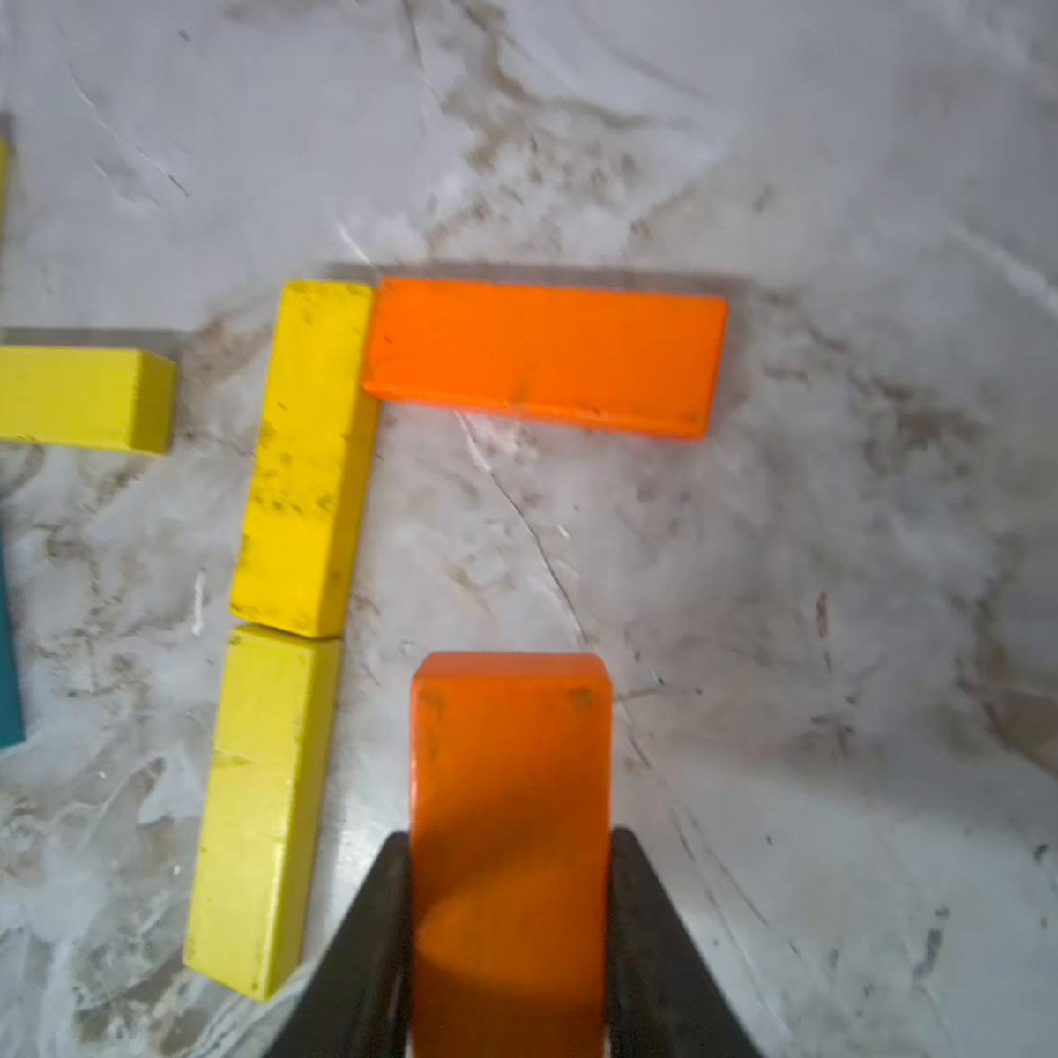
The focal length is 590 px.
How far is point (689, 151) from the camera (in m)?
0.149
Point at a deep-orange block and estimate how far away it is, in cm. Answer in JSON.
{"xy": [509, 714], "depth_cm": 8.7}
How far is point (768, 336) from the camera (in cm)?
14.1
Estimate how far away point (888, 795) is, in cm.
12.8
